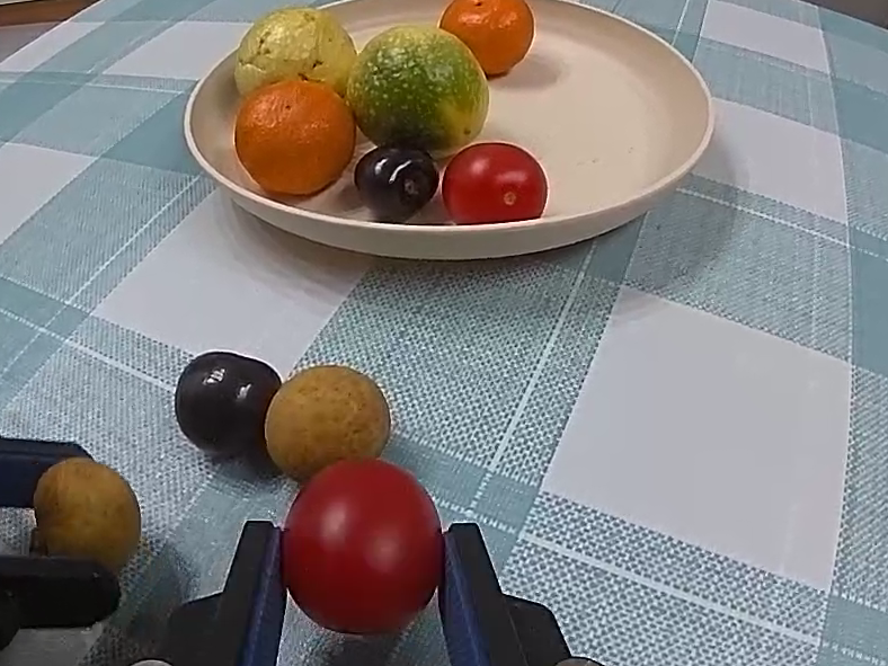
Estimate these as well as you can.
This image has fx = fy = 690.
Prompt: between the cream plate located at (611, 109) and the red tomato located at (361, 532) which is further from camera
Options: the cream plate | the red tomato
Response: the cream plate

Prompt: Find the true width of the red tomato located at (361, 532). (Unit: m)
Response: 0.027 meters

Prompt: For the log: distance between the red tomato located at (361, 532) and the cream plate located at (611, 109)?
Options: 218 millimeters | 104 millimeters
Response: 218 millimeters

